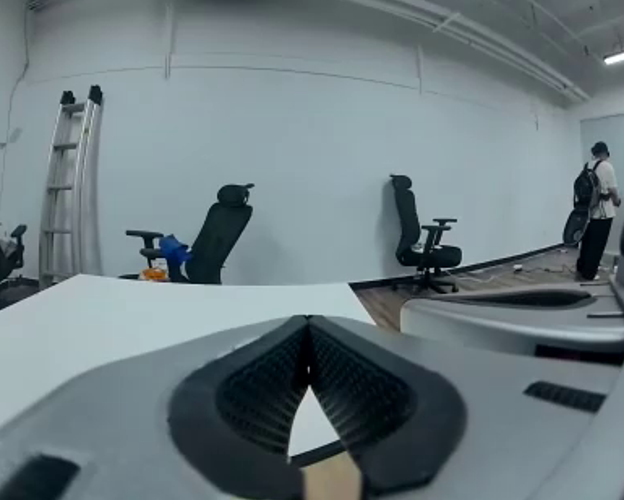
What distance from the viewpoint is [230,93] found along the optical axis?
6.126 feet

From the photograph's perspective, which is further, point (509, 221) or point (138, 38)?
point (509, 221)

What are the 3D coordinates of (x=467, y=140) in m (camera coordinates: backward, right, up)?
(-2.552, 1.966, 1.277)

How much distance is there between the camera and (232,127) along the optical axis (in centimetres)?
195.4

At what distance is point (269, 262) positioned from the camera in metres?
2.33

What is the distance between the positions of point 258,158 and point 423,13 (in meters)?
2.27

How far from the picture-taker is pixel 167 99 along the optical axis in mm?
1742

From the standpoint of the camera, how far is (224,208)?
1606 millimetres

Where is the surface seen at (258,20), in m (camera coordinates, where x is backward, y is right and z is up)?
(-1.718, -0.532, 2.234)

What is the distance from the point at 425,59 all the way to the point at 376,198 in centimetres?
184.8

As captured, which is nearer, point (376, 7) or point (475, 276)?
point (376, 7)

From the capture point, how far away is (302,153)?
84.95 inches

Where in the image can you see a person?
(594, 210)

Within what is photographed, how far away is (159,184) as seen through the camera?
192.2 centimetres

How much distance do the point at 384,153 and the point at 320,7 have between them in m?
1.77

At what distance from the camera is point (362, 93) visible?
7.035 ft

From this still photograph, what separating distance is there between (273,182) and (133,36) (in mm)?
2073
